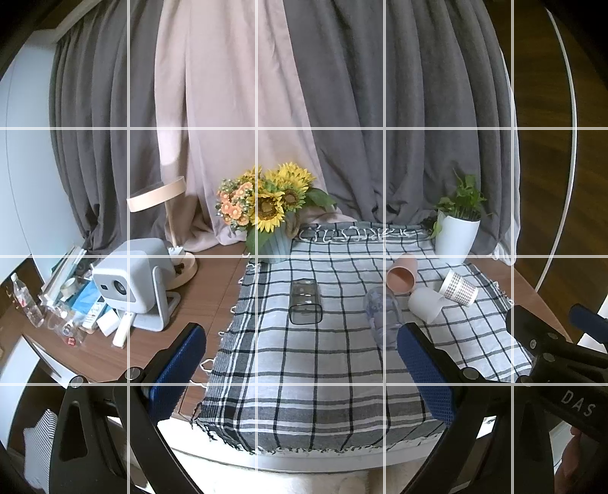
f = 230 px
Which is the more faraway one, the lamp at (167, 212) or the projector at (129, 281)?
The more distant is the lamp.
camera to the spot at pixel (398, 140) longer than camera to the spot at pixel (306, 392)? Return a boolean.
true
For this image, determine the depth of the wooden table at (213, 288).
About 0.600m.
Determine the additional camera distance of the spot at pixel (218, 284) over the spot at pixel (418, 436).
The spot at pixel (218, 284) is 0.303m farther back.
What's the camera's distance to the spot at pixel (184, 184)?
About 0.549m.
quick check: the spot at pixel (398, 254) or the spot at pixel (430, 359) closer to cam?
The closer one is the spot at pixel (430, 359).
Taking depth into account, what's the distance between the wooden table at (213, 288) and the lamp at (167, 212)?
Around 0.320m.
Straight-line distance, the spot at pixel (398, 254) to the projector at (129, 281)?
Approximately 0.712m.
